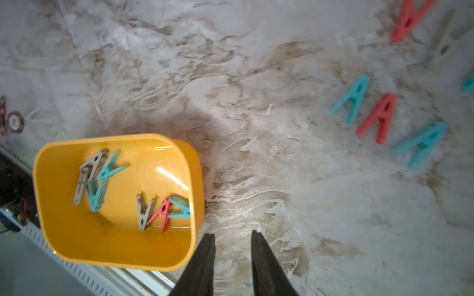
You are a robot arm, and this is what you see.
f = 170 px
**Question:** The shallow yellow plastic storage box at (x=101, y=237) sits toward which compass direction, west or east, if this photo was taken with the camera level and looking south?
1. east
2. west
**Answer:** 1.

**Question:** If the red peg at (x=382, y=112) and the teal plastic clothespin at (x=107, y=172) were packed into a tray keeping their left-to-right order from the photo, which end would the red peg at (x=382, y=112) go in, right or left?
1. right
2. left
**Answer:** 1.

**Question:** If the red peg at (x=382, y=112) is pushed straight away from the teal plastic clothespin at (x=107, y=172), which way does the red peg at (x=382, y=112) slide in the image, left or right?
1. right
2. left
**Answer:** 1.

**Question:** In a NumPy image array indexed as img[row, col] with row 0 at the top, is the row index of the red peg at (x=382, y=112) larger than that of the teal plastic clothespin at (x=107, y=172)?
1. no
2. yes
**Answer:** 1.

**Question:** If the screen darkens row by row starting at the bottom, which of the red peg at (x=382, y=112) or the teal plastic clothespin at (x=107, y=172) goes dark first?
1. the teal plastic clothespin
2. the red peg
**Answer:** 1.

